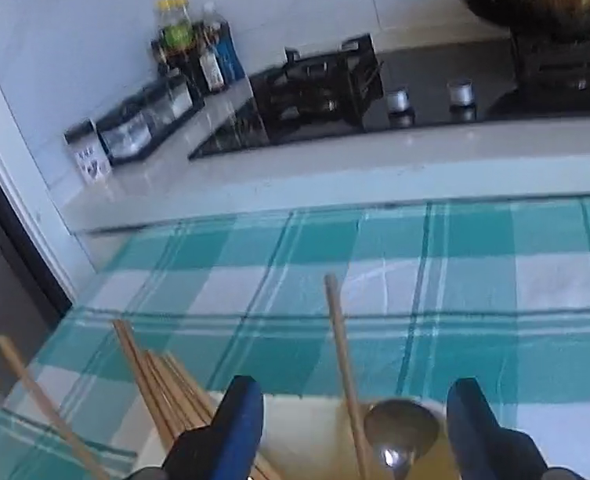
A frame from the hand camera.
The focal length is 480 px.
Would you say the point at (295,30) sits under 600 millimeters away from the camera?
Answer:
no
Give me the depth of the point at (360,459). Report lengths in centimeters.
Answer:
21.8 centimeters
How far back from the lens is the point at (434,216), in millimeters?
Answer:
513 millimeters
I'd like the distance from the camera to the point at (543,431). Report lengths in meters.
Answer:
0.280 meters
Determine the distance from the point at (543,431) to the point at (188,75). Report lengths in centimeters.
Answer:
95.5 centimeters
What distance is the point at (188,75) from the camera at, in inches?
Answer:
39.1 inches
